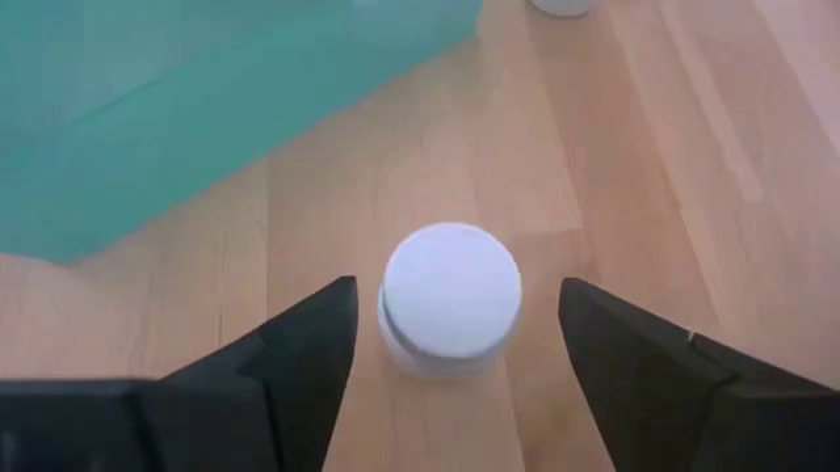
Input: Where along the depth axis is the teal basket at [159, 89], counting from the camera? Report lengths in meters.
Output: Close to 0.133 meters.
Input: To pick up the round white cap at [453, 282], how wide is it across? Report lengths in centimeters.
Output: About 3.4 centimeters.
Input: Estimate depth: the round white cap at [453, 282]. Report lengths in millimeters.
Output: 106 millimeters from the camera.
